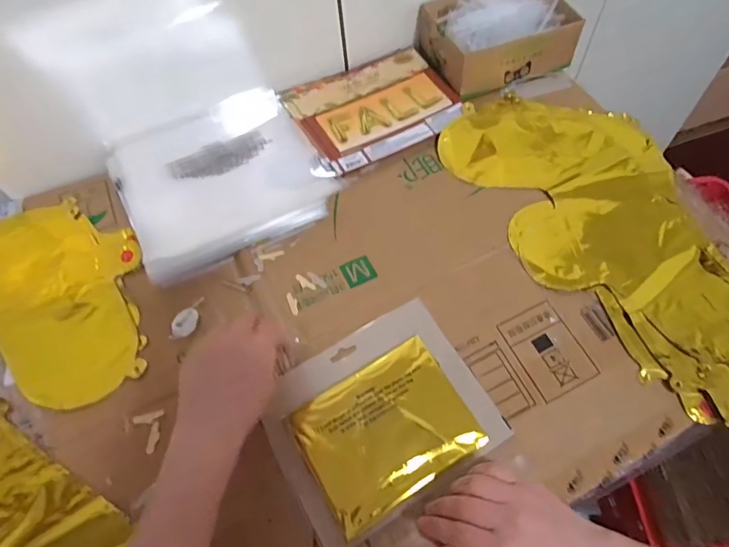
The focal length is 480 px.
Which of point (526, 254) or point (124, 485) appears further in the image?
point (526, 254)

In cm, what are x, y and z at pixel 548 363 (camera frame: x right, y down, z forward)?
(18.5, 9.1, 46.5)

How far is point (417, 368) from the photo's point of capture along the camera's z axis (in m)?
0.46

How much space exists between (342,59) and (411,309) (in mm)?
389

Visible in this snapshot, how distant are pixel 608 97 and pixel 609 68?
3.20 inches

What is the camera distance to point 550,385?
1.491 feet

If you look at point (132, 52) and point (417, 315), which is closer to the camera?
point (417, 315)

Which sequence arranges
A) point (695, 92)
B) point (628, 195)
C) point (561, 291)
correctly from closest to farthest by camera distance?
point (561, 291), point (628, 195), point (695, 92)

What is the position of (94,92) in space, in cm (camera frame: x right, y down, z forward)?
(-31.2, -21.0, 58.2)

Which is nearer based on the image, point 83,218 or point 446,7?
point 83,218

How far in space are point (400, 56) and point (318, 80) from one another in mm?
127

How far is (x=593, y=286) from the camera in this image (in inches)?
19.73

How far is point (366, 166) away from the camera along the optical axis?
0.60m

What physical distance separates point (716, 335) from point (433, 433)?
313 mm

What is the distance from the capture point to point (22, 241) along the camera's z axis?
1.906ft

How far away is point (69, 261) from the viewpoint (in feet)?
1.83

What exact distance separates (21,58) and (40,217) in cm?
17.5

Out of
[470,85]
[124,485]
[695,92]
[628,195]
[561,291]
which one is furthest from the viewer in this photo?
[695,92]

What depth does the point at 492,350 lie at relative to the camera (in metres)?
0.47

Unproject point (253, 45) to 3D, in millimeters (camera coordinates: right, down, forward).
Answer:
(-139, -289, 625)

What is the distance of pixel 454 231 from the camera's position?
537 millimetres

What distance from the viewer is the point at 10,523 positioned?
16.65 inches

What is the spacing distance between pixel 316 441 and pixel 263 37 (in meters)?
0.50
